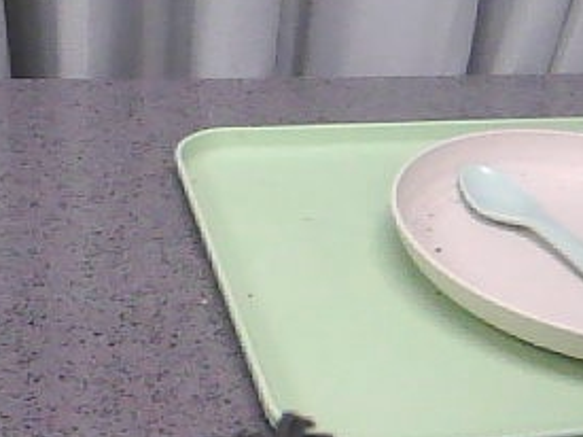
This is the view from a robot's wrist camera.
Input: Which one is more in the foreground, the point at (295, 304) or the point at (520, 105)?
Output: The nearer one is the point at (295, 304).
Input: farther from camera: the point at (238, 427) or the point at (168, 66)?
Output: The point at (168, 66) is further away.
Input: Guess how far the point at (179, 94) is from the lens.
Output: The depth is 0.645 m.
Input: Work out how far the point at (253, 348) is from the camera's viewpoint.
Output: Somewhere near 0.407 m.
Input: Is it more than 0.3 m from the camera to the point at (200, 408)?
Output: Yes
